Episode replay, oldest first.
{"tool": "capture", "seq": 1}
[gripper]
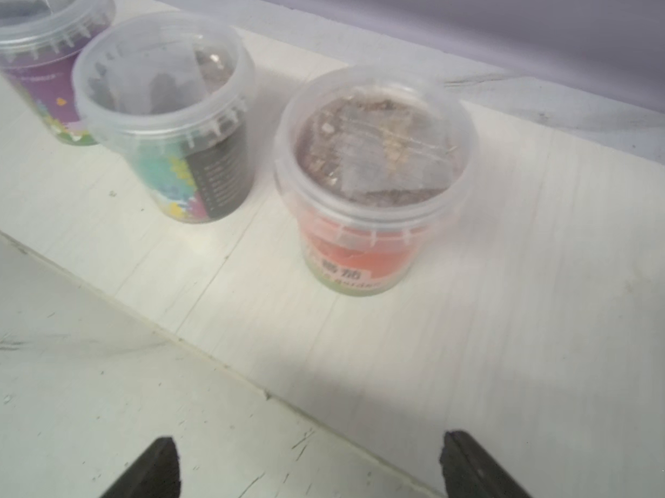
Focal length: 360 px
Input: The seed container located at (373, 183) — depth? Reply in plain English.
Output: About 0.12 m from the camera.
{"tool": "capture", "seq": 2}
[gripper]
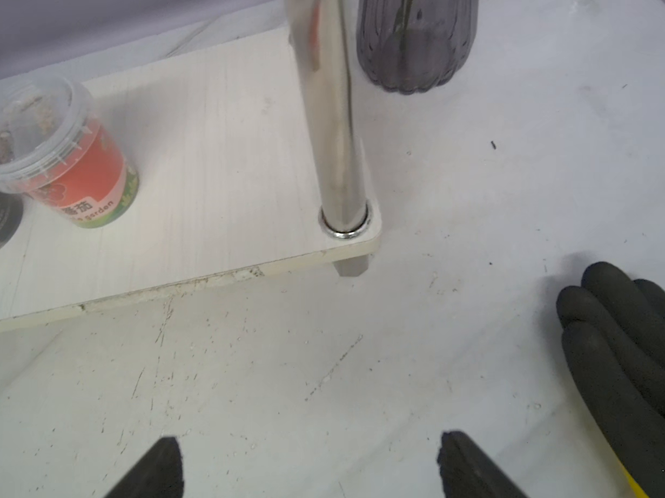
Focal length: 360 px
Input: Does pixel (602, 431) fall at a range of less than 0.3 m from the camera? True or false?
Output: True
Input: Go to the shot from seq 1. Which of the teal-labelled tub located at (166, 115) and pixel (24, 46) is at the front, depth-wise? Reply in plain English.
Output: The teal-labelled tub located at (166, 115), I think.
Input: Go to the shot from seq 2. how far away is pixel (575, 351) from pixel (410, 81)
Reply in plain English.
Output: Roughly 0.23 m in a straight line.
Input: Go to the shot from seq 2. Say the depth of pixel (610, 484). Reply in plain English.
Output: 0.20 m from the camera.
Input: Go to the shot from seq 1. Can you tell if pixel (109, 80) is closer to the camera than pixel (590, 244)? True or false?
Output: True
